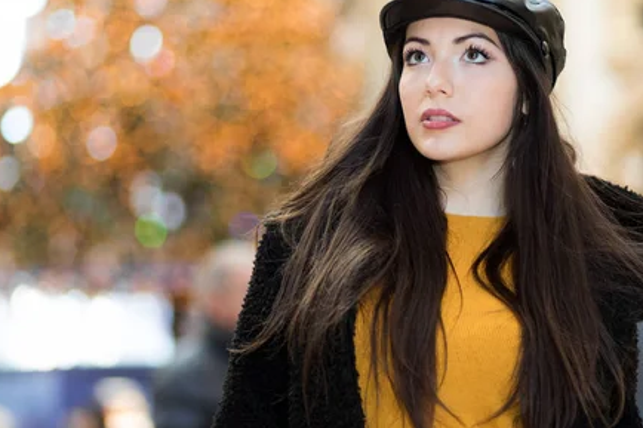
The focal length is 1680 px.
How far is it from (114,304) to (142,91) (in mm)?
4545

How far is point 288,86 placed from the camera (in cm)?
1951

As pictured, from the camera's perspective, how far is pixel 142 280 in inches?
720

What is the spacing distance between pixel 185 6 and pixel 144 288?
362cm

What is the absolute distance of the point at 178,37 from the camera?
1939 centimetres

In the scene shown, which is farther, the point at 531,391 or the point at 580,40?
the point at 580,40

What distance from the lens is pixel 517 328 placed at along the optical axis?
2666mm

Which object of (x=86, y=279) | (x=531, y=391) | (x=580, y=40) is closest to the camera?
(x=531, y=391)

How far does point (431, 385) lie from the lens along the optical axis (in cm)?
261

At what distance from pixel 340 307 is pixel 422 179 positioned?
1.07 ft

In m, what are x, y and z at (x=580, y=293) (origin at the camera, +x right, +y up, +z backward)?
(0.42, -0.13, -2.70)

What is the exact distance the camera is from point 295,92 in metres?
19.6

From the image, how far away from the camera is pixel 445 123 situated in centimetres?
274

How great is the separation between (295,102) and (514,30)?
17.1 metres

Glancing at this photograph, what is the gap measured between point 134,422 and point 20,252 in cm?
990

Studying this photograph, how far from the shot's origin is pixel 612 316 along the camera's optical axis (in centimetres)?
271

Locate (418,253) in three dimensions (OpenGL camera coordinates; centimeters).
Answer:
(16, -6, -272)

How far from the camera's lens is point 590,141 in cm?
2332

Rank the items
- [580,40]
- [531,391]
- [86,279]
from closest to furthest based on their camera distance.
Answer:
[531,391]
[86,279]
[580,40]

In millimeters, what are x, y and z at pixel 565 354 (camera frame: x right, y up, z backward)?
(380, -220, -2623)

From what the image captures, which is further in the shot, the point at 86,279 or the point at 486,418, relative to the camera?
the point at 86,279

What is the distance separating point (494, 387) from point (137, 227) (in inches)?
719

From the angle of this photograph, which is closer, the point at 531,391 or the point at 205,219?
the point at 531,391
